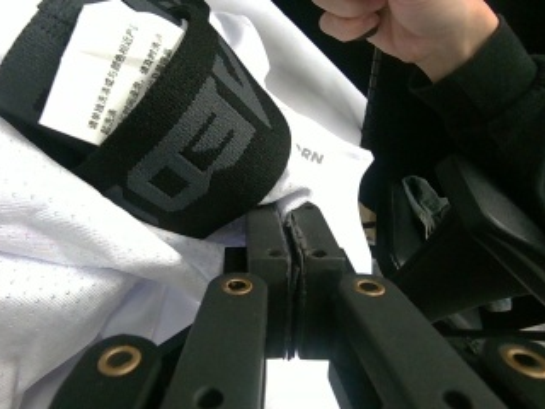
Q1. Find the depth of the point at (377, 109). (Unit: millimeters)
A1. 398mm from the camera.

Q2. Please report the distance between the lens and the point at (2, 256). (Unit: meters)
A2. Close to 0.080m.

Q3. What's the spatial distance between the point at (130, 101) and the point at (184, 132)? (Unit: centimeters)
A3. Around 1.4cm, point to point.

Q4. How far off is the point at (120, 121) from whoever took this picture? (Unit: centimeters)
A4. Looks like 8.0cm.

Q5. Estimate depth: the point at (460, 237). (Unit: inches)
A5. Somewhere near 12.3in.

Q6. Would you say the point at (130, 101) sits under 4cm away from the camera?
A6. No.

